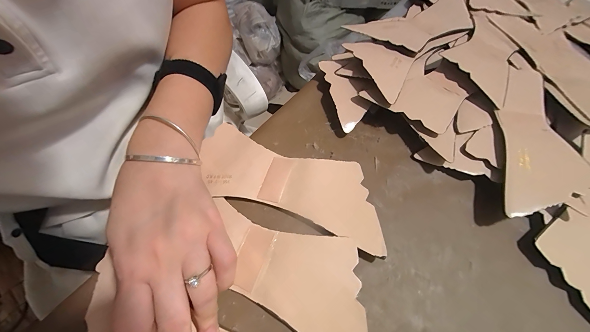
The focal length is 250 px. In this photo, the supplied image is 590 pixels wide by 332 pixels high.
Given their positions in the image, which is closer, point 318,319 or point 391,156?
point 318,319

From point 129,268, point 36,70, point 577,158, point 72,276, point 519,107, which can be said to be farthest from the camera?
point 72,276

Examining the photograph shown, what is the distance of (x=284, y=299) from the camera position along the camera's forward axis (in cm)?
20.3

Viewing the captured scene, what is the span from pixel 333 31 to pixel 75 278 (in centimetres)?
113.5

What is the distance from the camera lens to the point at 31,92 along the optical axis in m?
0.191

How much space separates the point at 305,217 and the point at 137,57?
0.711 feet

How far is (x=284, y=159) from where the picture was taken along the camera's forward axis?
0.269 metres

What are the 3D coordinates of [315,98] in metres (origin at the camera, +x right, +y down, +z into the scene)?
(0.027, -0.089, 0.330)

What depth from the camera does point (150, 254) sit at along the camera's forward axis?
15.9cm

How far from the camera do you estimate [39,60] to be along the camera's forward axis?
18.2cm

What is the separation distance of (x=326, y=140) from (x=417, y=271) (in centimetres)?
16.0

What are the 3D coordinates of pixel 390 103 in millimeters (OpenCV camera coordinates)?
(105, -69, 274)

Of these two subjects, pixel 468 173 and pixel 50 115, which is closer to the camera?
pixel 50 115

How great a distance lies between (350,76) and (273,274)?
247 mm

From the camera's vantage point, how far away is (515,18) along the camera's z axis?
1.377ft

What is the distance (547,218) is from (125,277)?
14.25 inches

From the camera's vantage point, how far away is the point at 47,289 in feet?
1.086

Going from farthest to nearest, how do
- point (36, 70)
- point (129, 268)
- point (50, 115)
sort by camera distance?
point (50, 115) → point (36, 70) → point (129, 268)

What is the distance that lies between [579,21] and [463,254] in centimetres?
52.0

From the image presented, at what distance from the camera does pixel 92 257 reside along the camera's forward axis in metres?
0.312

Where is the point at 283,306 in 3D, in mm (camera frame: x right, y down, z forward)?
(-10, 113, 200)

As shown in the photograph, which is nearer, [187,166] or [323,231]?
[187,166]

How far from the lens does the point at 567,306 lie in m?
0.213
